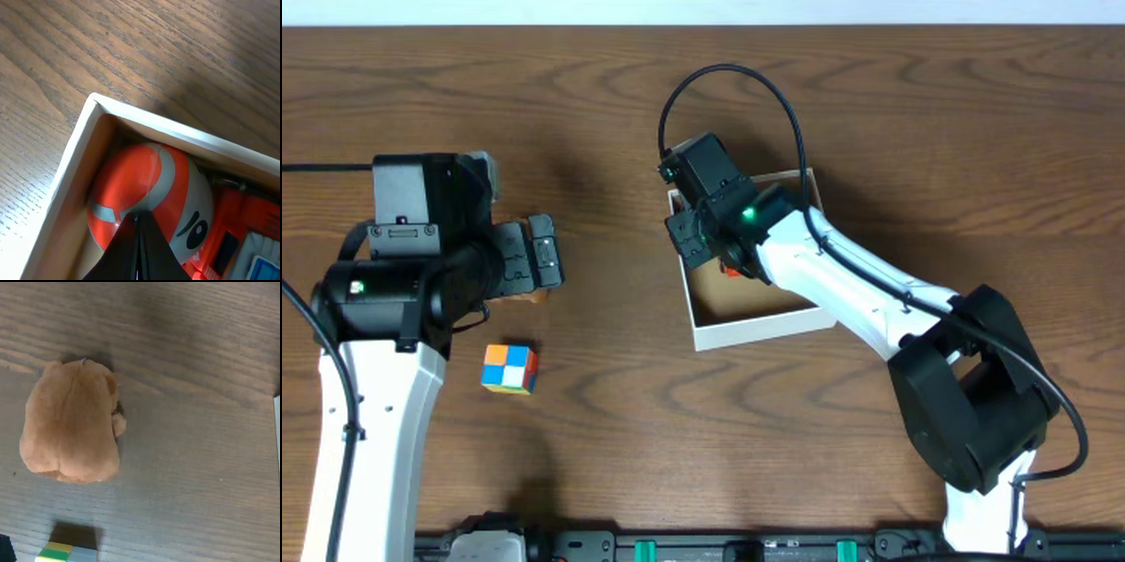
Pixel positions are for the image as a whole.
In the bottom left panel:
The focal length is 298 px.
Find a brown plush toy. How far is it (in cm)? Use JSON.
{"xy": [71, 420], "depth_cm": 22.6}
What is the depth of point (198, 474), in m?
0.321
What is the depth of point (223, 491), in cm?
32.4
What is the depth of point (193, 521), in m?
0.317
